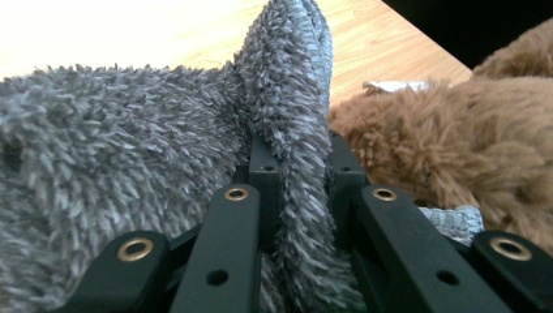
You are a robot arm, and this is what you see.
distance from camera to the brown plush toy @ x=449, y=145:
0.118 meters.
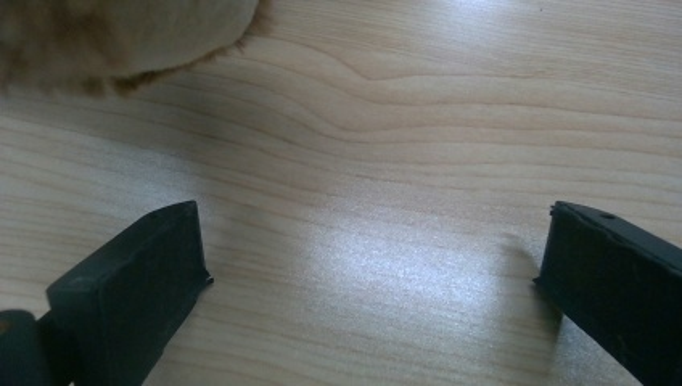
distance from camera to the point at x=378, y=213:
0.103 meters.
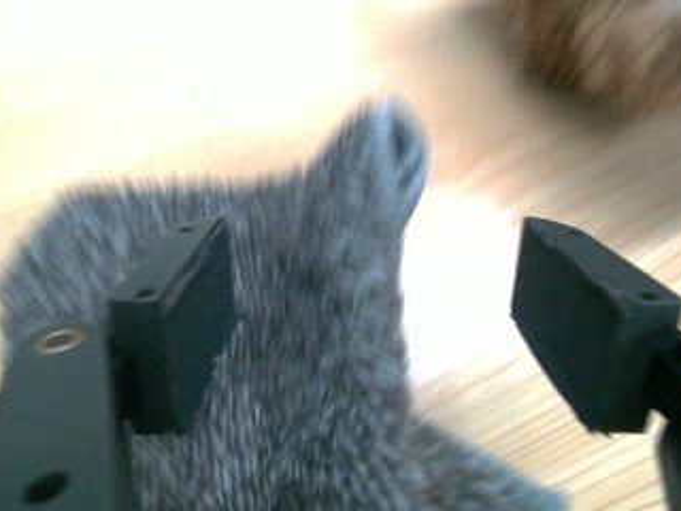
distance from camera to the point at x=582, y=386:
0.079 meters.
